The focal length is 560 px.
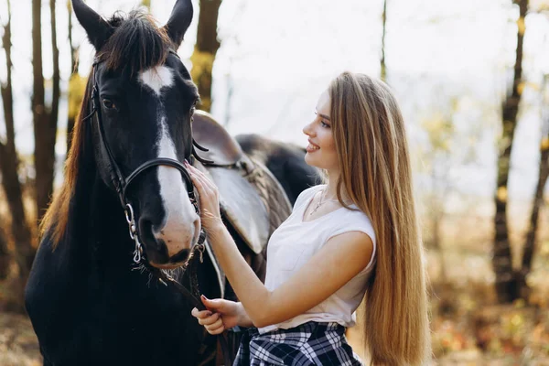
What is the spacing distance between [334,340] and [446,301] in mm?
7506

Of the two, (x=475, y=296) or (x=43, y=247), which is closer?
(x=43, y=247)

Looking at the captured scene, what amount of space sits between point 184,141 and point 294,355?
80cm

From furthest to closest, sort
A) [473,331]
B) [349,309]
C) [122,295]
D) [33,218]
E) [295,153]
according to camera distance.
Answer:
[473,331] → [33,218] → [295,153] → [122,295] → [349,309]

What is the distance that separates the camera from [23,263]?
5.64 meters

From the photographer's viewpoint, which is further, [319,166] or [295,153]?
[295,153]

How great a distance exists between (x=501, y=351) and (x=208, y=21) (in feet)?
16.2

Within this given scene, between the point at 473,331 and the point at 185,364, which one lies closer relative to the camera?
the point at 185,364

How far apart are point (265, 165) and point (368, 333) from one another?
2336 millimetres

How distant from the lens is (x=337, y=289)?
163 cm

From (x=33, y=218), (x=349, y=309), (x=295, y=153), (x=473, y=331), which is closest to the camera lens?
(x=349, y=309)

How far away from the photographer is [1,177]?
5883 millimetres

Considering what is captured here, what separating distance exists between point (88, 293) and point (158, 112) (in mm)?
878

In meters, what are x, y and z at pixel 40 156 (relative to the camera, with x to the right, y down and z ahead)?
(-2.37, -0.26, 5.64)

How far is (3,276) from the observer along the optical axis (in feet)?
20.7

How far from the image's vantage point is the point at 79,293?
2.24 metres

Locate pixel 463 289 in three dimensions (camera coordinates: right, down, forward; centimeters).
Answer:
(300, 169, 881)

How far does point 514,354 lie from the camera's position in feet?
20.4

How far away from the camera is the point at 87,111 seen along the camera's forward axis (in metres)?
2.16

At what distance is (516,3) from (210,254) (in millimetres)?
6382

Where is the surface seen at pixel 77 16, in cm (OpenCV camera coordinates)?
(-72, -60, 202)

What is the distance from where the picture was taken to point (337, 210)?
170 cm

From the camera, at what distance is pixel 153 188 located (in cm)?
167
